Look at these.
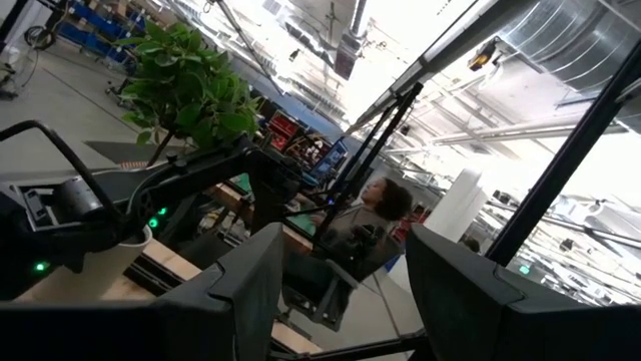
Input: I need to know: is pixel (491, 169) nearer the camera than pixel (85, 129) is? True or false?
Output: False.
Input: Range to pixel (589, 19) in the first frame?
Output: About 1.91 metres.
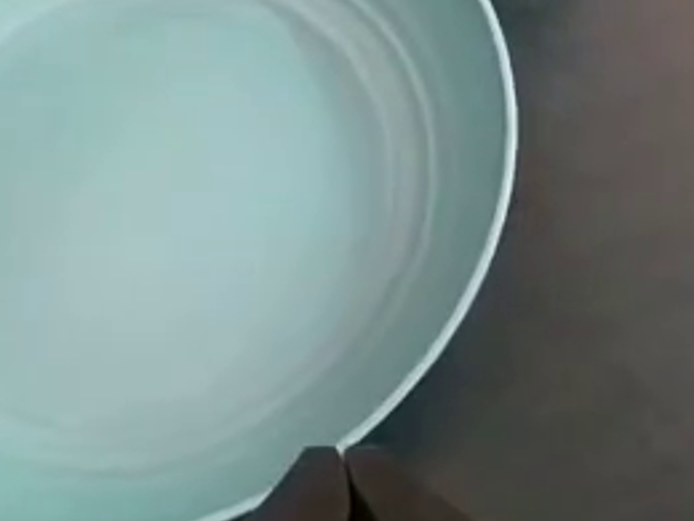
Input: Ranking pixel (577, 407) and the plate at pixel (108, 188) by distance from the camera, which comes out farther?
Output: The plate at pixel (108, 188).
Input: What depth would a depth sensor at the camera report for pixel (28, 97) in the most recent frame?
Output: About 0.32 metres.
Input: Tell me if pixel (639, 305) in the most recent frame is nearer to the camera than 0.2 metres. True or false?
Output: False.
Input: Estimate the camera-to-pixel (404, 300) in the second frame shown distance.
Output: About 0.27 metres.
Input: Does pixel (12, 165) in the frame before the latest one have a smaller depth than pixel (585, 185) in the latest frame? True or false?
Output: False.
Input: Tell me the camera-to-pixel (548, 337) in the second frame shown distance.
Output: About 0.27 metres.
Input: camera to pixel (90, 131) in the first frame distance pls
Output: About 3.58 metres.
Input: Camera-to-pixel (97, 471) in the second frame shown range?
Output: About 0.25 metres.
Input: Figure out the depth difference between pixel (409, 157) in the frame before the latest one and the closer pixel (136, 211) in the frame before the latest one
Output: About 4.81 metres.
